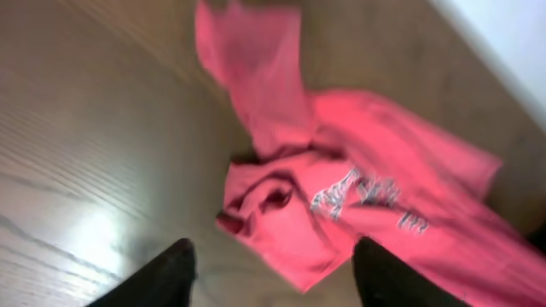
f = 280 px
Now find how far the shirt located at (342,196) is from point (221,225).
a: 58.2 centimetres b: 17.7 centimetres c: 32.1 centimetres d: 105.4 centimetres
b

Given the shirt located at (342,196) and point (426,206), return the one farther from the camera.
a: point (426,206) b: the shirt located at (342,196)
a

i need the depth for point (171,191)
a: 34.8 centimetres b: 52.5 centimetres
a

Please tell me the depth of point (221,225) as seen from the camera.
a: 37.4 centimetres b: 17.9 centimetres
a

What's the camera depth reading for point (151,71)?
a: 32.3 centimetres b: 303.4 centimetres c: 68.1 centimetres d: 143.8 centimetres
a

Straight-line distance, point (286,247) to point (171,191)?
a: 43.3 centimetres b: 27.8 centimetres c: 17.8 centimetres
c

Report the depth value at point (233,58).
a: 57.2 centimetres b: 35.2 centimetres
b

